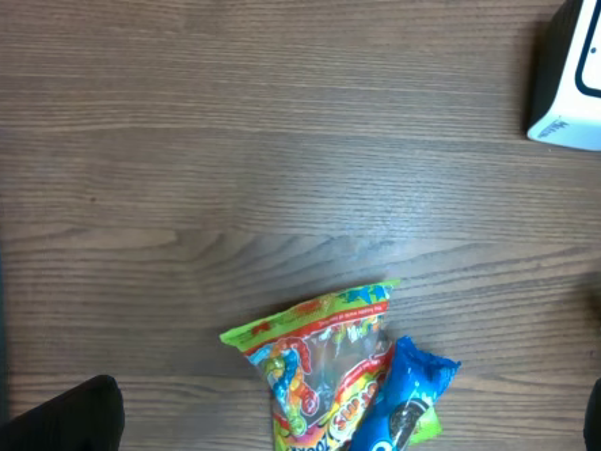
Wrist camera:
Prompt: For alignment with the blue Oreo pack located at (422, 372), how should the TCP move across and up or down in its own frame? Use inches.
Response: right: 2.3 inches and down: 6.5 inches

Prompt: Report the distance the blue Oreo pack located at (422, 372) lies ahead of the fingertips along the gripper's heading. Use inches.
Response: 7.6 inches

